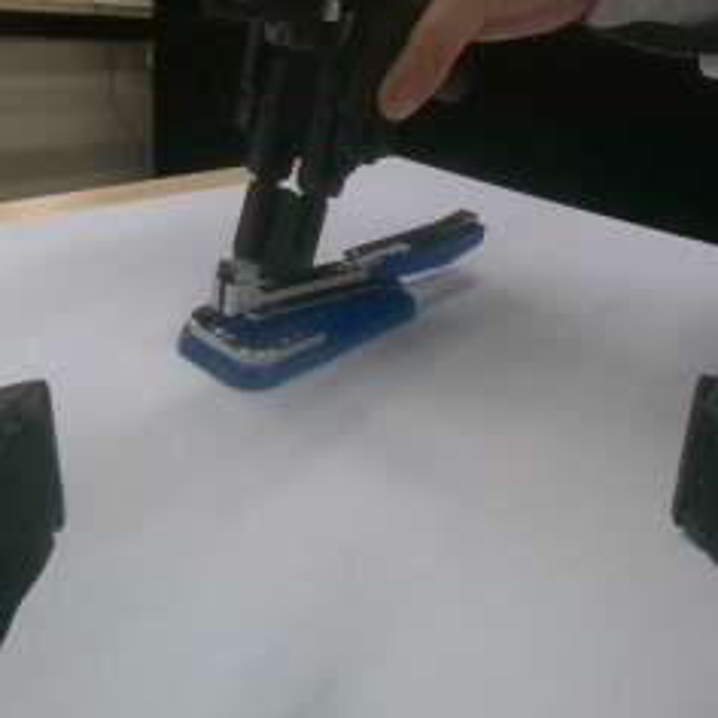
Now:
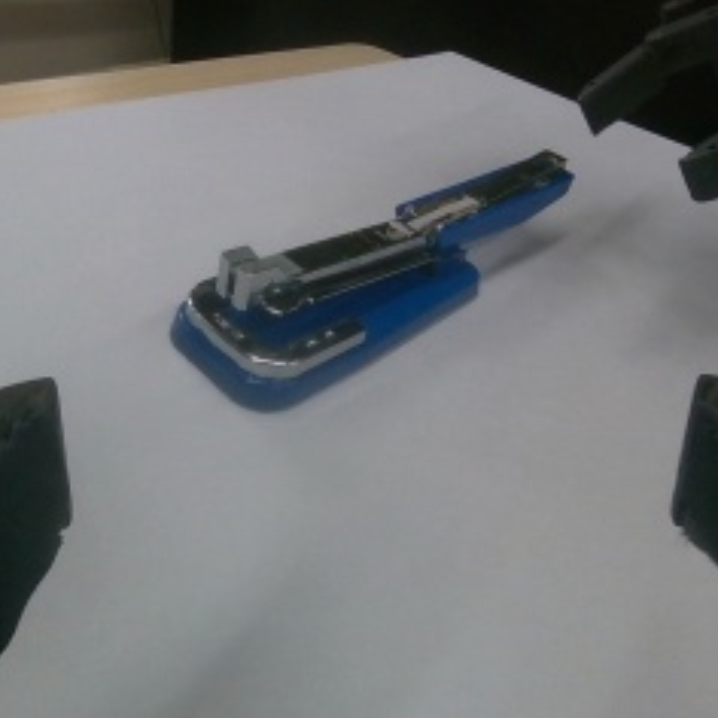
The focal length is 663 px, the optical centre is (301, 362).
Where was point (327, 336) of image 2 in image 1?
[296, 336]
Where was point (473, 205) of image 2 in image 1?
[404, 248]
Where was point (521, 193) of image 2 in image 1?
[443, 240]
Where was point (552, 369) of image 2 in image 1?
[475, 361]
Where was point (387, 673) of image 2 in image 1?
[351, 535]
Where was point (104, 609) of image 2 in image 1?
[144, 503]
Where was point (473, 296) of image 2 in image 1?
[411, 316]
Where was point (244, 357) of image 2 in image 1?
[235, 350]
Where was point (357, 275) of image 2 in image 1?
[316, 295]
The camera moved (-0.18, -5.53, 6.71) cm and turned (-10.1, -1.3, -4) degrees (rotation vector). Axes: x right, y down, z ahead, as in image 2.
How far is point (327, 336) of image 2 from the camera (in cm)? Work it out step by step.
Match in image 1: (296, 336)
Lens distortion: small
Corrected for the turn = (296, 336) rotated by (10.1, 1.3, 4) degrees = (317, 217)
Disparity in y = 217 - 336 = -119 px
Pixels from centre = 217 - 362 = -145 px
Depth = (focal length * move down - pixels from centre * move ahead) / disparity = (663 * (-5.53) - (-145) * 6.71) / (-119) = (-3666.39 - (-972.95)) / (-119) = -2693.44 / (-119) = 22.6 cm
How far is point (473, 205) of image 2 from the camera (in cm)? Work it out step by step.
Match in image 1: (404, 248)
Lens distortion: small
Corrected for the turn = (404, 248) rotated by (10.1, 1.3, 4) degrees = (437, 131)
Disparity in y = 131 - 205 = -74 px
Pixels from centre = 131 - 362 = -231 px
Depth = (focal length * move down - pixels from centre * move ahead) / disparity = (663 * (-5.53) - (-231) * 6.71) / (-74) = (-3666.39 - (-1550.01)) / (-74) = -2116.38 / (-74) = 28.6 cm
